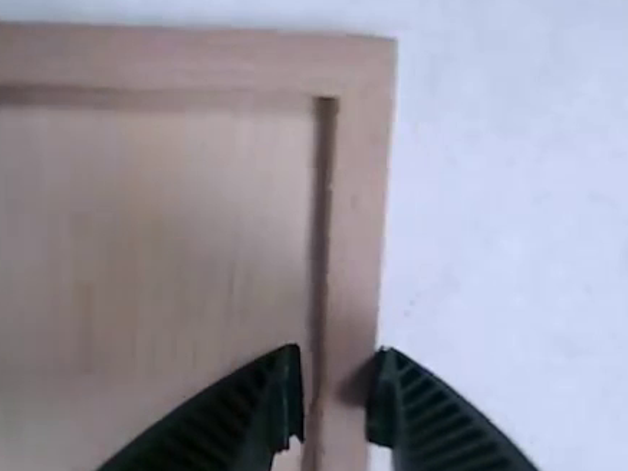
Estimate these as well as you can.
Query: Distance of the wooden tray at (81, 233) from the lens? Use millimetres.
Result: 133 millimetres
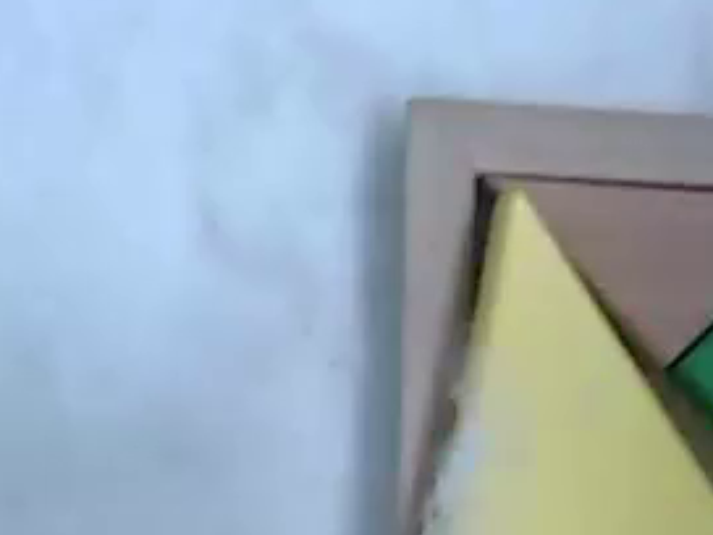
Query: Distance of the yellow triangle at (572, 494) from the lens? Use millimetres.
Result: 137 millimetres
